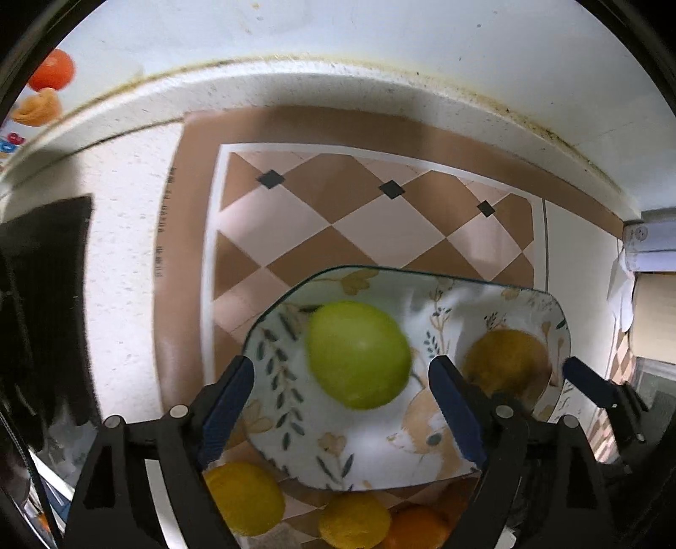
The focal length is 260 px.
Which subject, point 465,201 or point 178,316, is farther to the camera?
point 465,201

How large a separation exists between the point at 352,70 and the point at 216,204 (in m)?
0.13

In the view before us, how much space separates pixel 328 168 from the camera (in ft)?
0.54

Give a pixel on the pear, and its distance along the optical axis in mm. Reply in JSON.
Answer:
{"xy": [507, 361], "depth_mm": 123}

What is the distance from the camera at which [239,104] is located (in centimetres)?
14.7

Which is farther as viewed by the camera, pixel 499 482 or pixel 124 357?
pixel 124 357

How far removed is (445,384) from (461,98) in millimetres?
179

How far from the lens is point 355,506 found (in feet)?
0.47

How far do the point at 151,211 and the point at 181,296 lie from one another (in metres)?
0.07

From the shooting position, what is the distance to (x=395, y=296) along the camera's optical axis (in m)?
0.15

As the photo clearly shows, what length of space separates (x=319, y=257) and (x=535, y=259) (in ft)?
0.64

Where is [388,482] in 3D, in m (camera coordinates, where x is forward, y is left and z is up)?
(0.149, -0.037, -0.146)

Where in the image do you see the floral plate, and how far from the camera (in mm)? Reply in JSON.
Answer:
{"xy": [292, 439], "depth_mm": 150}

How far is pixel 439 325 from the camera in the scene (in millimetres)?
167

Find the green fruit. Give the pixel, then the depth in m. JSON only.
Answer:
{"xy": [358, 355], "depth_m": 0.117}

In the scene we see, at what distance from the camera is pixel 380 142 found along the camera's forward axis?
16.6cm

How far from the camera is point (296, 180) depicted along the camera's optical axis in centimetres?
16.1

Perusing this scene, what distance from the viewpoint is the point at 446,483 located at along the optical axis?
183mm

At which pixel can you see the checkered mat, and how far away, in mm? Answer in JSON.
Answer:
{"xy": [338, 220], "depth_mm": 165}

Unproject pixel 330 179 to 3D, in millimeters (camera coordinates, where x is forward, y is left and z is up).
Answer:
(164, 6, 72)
